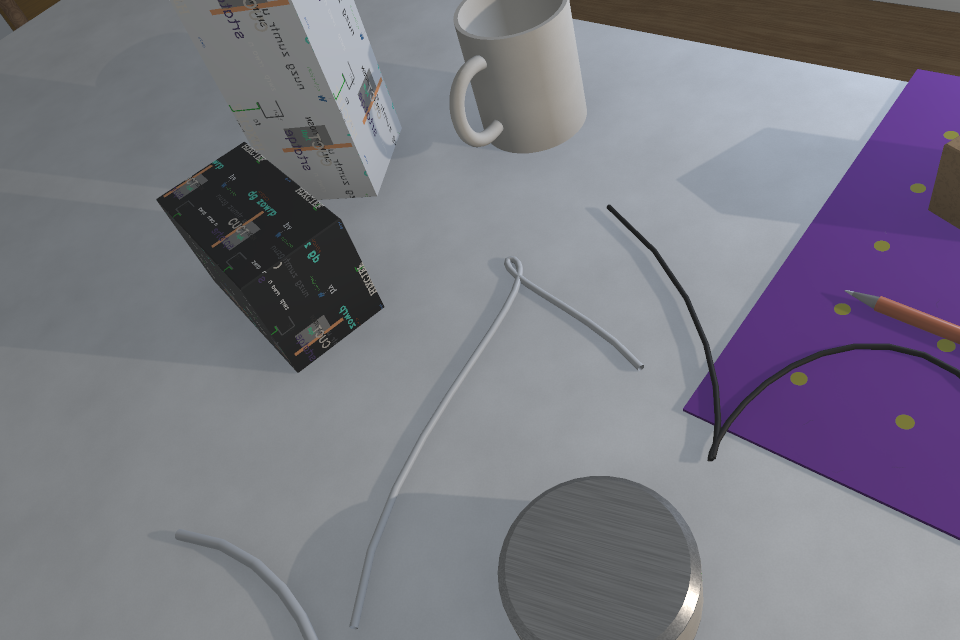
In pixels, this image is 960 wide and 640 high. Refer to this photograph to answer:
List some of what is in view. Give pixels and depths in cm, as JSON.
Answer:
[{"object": "can", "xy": [601, 565], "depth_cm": 33.5}, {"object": "box", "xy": [274, 253], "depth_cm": 44.5}]

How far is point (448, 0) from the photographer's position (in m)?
0.74

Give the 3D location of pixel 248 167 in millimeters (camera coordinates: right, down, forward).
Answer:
(-144, -95, 504)

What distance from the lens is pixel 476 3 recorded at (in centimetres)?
55.4

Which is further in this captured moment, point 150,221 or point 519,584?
point 150,221

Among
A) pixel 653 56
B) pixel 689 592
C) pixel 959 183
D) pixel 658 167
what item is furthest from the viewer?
pixel 653 56

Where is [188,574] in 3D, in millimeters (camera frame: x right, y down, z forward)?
(-151, 132, 419)

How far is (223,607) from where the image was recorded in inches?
15.83

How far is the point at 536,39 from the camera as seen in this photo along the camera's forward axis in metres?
0.51

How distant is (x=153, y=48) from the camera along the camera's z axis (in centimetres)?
82.0

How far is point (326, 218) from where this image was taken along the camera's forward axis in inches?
17.86

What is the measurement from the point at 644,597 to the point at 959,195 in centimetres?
27.9

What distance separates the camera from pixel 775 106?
0.54m

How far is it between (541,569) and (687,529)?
63mm

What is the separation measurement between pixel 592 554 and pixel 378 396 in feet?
0.57

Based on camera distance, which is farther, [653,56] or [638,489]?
[653,56]

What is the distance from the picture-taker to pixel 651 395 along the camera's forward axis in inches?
16.63

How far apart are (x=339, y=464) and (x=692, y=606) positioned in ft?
0.67
